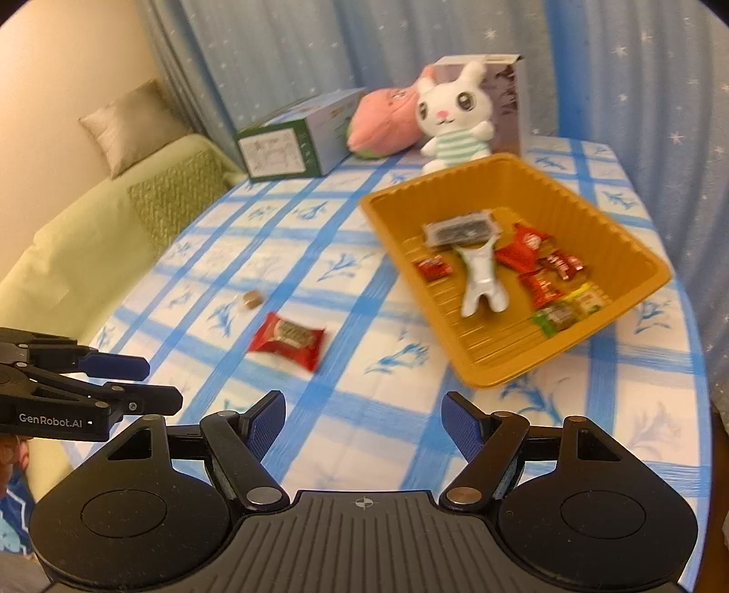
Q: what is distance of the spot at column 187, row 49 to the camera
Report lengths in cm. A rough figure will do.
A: 98cm
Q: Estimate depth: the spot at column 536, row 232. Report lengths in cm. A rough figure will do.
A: 32cm
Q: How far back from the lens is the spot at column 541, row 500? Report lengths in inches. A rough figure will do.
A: 2in
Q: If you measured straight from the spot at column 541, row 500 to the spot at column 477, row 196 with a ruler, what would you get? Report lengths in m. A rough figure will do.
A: 0.41m
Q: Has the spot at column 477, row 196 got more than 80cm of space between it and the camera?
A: no
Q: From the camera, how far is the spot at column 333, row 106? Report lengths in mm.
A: 589mm
